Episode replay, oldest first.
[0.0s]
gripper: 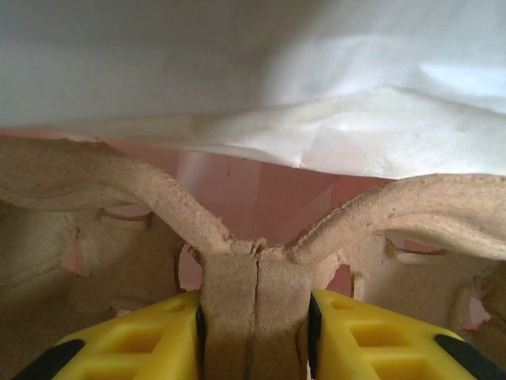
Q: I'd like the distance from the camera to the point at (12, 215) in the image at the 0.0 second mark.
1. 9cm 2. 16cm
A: 1
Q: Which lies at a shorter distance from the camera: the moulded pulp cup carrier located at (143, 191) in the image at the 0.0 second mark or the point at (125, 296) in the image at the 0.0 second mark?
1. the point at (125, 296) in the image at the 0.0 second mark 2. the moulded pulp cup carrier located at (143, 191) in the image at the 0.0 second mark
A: 2
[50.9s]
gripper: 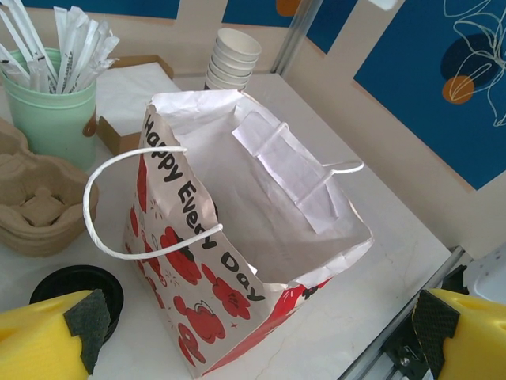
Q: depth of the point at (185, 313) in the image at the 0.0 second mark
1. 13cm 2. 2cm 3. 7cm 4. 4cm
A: 3
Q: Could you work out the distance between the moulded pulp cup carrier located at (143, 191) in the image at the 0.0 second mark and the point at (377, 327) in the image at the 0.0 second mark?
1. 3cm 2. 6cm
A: 2
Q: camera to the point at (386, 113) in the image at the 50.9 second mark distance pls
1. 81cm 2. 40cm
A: 1
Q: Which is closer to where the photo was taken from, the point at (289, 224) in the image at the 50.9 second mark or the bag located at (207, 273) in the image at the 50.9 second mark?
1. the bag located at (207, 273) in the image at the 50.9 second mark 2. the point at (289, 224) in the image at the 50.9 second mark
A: 1
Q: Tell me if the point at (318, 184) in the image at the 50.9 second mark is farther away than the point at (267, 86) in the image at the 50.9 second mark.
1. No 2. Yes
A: 1
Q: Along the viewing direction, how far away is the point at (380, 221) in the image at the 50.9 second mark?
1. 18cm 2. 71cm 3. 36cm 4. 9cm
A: 2
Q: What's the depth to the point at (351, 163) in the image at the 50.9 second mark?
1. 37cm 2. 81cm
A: 2
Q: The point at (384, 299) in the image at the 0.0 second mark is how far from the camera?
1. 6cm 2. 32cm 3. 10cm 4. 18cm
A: 3
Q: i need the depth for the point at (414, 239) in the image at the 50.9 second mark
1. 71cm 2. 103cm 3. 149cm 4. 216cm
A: 1
